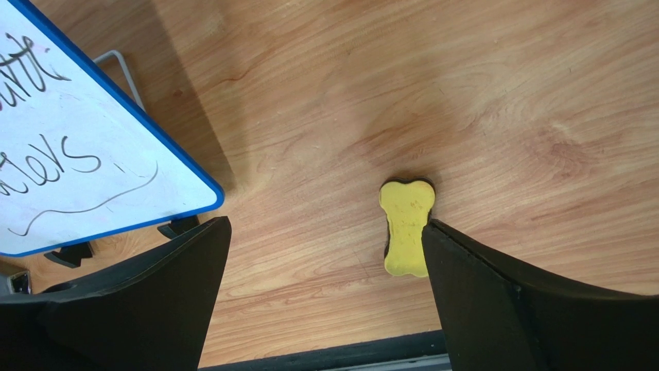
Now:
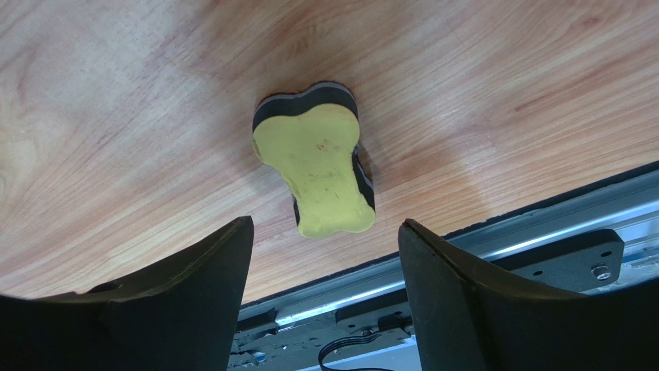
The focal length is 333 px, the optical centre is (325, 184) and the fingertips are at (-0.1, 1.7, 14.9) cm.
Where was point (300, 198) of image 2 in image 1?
[393, 235]
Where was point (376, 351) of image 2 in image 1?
out of view
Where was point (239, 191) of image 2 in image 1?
[355, 234]
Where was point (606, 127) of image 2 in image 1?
[600, 249]
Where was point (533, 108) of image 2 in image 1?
[542, 221]
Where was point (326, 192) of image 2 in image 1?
[408, 236]
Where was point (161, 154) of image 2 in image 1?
[325, 197]
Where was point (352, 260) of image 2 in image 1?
[410, 326]
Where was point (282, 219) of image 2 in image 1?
[372, 265]
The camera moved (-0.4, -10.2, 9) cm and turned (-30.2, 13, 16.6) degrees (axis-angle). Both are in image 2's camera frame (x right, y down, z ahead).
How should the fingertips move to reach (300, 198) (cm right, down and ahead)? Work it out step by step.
In image 1: (393, 235)
Lens distortion: small
Without the rotation = (393, 235) rotated by (30.2, -13, -16.6) degrees = (303, 44)
Disparity in y = 44 − 198 = -154 px
Pixels from centre = 44 − 184 = -140 px
Depth = (focal length × move down − pixels from centre × move ahead) ÷ disparity = (333 × (-10.2) − (-140) × 9) ÷ (-154) = (-3396.6 − (-1260)) ÷ (-154) = -2136.6 ÷ (-154) = 13.9 cm
Right of the camera = (x − centre x) × depth ÷ focal length = (300 − 325) × 13.9 ÷ 333 = -1.0 cm
Down from the camera = (y − centre y) × depth ÷ focal length = (198 − 184) × 13.9 ÷ 333 = 0.6 cm
Offset = (right, down, depth) − fingertips = (-1.0, 0.6, 13.9) − (-0.1, 1.7, 14.9) = (-0.9, -1.1, -1.0) cm
Would closing now pinch that exact spot? maybe
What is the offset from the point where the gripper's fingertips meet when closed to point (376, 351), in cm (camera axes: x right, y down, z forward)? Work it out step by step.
In image 1: out of view, so can't triangulate
Depth by eye ≈ 33.3 cm
Right of the camera = (x − centre x) × depth ÷ focal length = (376 − 325) × 33.3 ÷ 333 = 5.1 cm
Down from the camera = (y − centre y) × depth ÷ focal length = (351 − 184) × 33.3 ÷ 333 = 16.7 cm
Offset = (right, down, depth) − fingertips = (5.1, 16.7, 33.3) − (-0.1, 1.7, 14.9) = (5.2, 15.0, 18.4) cm
Would closing now pinch that exact spot? no
